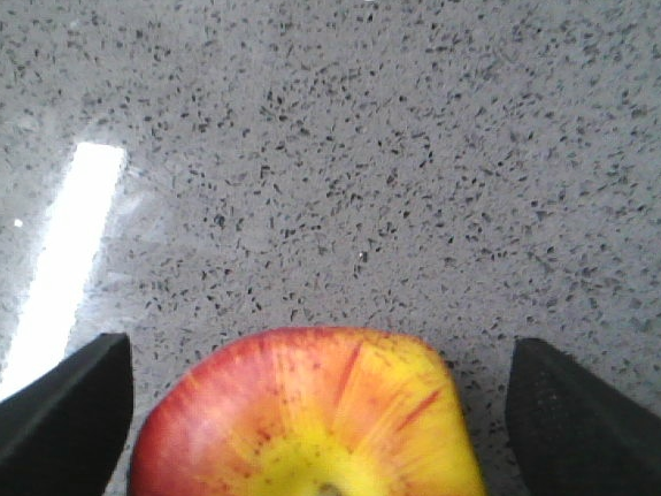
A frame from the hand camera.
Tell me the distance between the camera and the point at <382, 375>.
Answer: 9.7 cm
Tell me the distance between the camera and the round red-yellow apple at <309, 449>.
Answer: 9.5 cm
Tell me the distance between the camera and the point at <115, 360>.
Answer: 10.9 cm
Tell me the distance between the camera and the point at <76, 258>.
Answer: 16.6 cm
